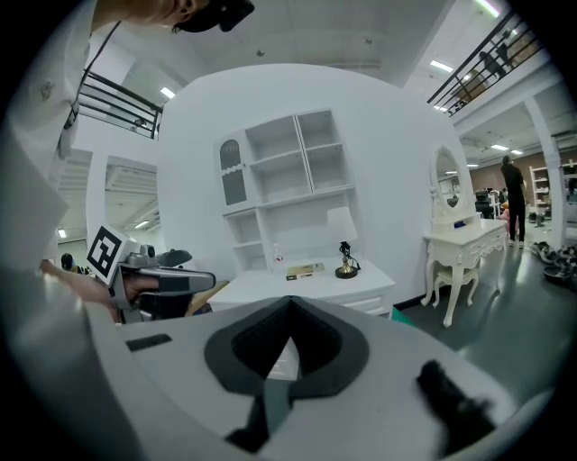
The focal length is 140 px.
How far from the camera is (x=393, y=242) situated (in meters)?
1.085

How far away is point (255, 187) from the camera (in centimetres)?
101.4

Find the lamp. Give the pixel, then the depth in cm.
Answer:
(345, 258), 74.0 cm

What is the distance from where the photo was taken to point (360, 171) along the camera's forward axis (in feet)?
3.511

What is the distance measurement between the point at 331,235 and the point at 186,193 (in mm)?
1646

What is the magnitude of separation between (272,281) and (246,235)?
1.894ft

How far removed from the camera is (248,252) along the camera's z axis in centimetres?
126.9

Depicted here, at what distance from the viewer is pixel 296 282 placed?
79.5cm

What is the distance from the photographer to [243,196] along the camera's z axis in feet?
3.195

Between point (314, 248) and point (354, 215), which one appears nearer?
point (354, 215)

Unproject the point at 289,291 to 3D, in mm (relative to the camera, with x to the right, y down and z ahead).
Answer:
(-3, 335, 698)

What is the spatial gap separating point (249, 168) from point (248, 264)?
0.843 m

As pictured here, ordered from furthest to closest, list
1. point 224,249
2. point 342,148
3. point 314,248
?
point 224,249
point 314,248
point 342,148

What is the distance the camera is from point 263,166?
1017mm

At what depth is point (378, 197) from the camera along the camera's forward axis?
1.070m

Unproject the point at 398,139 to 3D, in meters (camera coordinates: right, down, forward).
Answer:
(1.042, -0.879, 0.967)

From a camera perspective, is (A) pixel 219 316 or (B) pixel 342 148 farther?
(B) pixel 342 148

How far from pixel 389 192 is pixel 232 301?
57.92 inches
